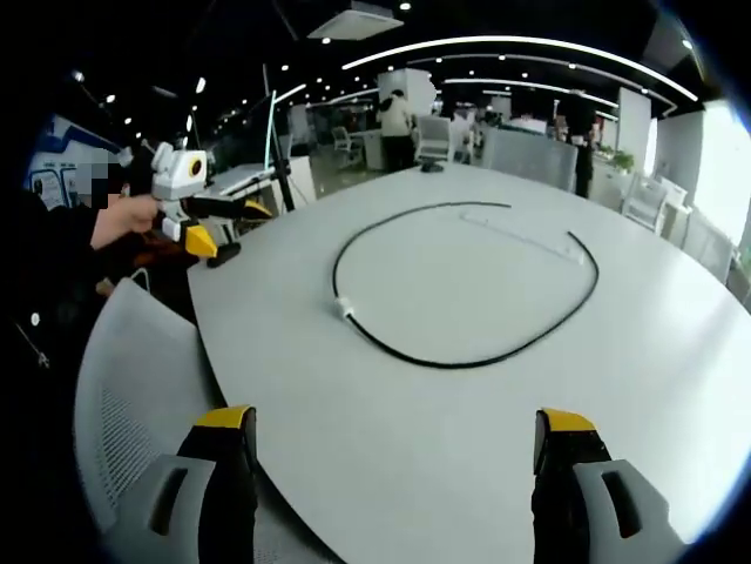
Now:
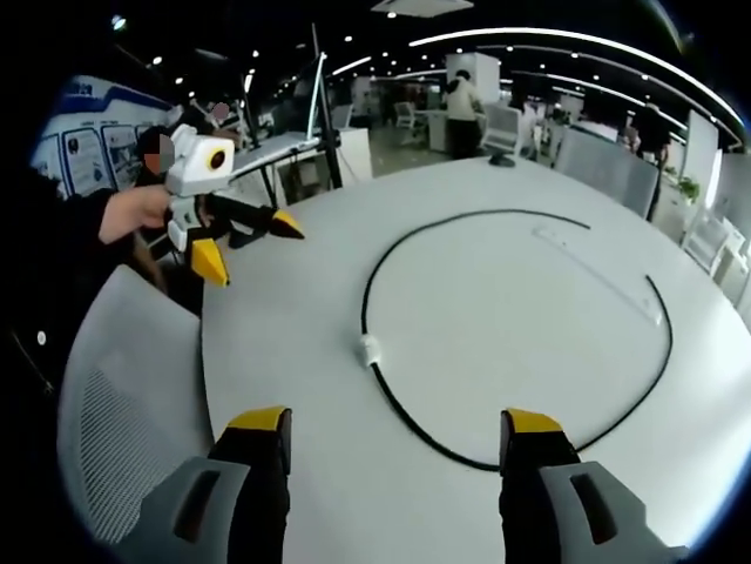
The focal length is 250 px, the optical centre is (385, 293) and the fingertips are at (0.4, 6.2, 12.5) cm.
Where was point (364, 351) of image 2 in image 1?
[339, 308]
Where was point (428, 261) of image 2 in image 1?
[378, 248]
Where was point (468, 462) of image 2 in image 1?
[438, 365]
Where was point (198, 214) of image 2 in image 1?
[185, 212]
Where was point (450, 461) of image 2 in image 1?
[424, 367]
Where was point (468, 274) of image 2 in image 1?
[410, 251]
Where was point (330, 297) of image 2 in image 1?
[305, 282]
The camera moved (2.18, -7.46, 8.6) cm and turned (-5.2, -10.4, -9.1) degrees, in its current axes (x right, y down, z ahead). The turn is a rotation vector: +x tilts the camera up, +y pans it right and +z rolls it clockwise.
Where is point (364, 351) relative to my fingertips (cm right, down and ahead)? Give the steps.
Match in image 1: (339, 308)
Lens distortion: small
Corrected for the turn = (339, 308) rotated by (5.2, 10.4, 9.1) degrees = (385, 281)
Shift in y = 281 - 351 = -70 px
Pixels from centre = 281 - 293 = -12 px
Depth = (focal length · move down - pixels from centre · move ahead) / shift = (250 · (-7.46) - (-12) · 8.6) / (-70) = (-1865 - (-103.2)) / (-70) = -1761.8 / (-70) = 25.2 cm
Right of the camera ≈ -2.2 cm
Down from the camera ≈ 6.0 cm
Offset = (right, down, depth) - fingertips = (-2.2, 6.0, 25.2) - (0.4, 6.2, 12.5) = (-2.6, -0.2, 12.7) cm
Is that point where the fingertips would close? no
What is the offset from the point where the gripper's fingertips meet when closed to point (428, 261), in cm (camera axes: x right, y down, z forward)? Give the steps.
Match in image 1: (378, 248)
Lens distortion: small
Corrected for the turn = (378, 248) rotated by (5.2, 10.4, 9.1) degrees = (433, 226)
Shift in y = 226 - 261 = -35 px
Pixels from centre = 226 - 293 = -67 px
Depth = (focal length · move down - pixels from centre · move ahead) / shift = (250 · (-7.46) - (-67) · 8.6) / (-35) = (-1865 - (-576.2)) / (-35) = -1288.8 / (-35) = 36.8 cm
Right of the camera = (x - centre x) · depth / focal length = (428 - 385) · 36.8 / 250 = 6.3 cm
Down from the camera = (y - centre y) · depth / focal length = (261 - 293) · 36.8 / 250 = -4.7 cm
Offset = (right, down, depth) - fingertips = (6.3, -4.7, 36.8) - (0.4, 6.2, 12.5) = (5.9, -10.9, 24.3) cm
Is that point where the fingertips would close? no
